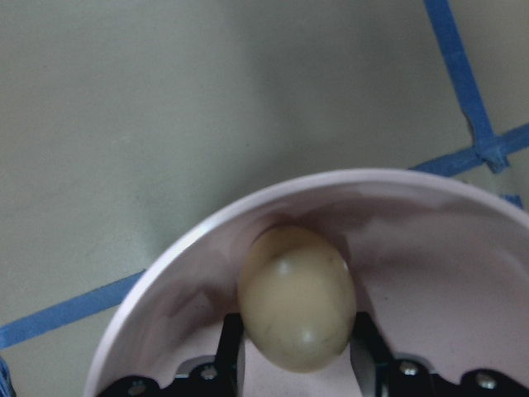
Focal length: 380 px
gripper aperture needed for the brown egg? Use inches. No need to be exact.
2 inches
I want to know how far the brown egg is from the camera. Use inches. No need to be exact.
5 inches
